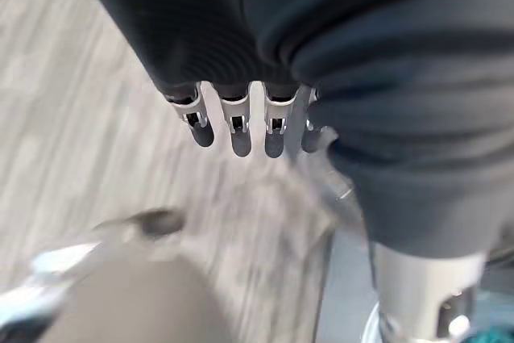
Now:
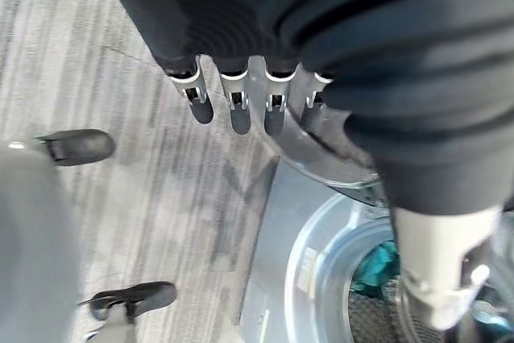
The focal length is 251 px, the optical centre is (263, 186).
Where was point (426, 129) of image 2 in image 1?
on the gripper
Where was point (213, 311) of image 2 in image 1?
out of view
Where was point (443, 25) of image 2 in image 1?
on the gripper
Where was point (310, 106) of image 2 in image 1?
on the gripper
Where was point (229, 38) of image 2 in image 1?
on the gripper
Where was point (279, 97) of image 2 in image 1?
on the gripper
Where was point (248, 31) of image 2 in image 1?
on the gripper
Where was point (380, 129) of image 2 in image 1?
on the gripper
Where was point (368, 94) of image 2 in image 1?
on the gripper
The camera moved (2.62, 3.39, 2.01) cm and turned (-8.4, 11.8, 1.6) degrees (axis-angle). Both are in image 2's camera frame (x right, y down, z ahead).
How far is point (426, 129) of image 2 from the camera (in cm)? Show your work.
In image 1: it moves with the camera, so can't triangulate
Depth ≈ 5.3 cm
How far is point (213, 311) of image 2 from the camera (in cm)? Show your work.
In image 1: out of view, so can't triangulate
Depth ≈ 66.8 cm
